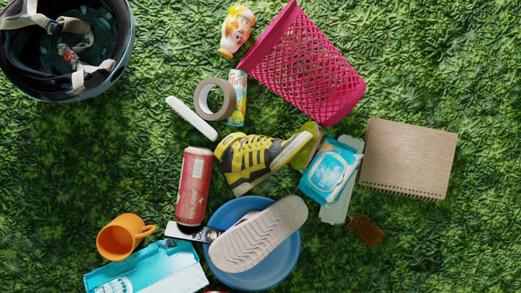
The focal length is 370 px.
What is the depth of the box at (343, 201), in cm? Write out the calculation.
Edges: (352, 136), (330, 224)
Real size parallel to the image plane: about 20.9 cm
Size in pixels = sqrt((352 - 330)^2 + (224 - 136)^2) = 91 px
Depth = focal length * real size / size in pixels = 370 * 20.9 / 91 = 85.0 cm
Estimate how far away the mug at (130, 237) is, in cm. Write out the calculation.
Edges: (101, 255), (140, 217)
Real size parallel to the image plane: about 11.8 cm
Size in pixels = sqrt((140 - 101)^2 + (255 - 217)^2) = 54 px
Depth = focal length * real size / size in pixels = 370 * 11.8 / 54 = 80.9 cm
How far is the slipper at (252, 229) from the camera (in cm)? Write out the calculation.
Edges: (216, 267), (301, 198)
Real size parallel to the image plane: about 24.0 cm
Size in pixels = sqrt((301 - 216)^2 + (267 - 198)^2) = 109 px
Depth = focal length * real size / size in pixels = 370 * 24.0 / 109 = 81.5 cm
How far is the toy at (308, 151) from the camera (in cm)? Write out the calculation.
Edges: (315, 121), (294, 168)
Real size parallel to the image plane: about 11.2 cm
Size in pixels = sqrt((315 - 294)^2 + (168 - 121)^2) = 51 px
Depth = focal length * real size / size in pixels = 370 * 11.2 / 51 = 81.3 cm
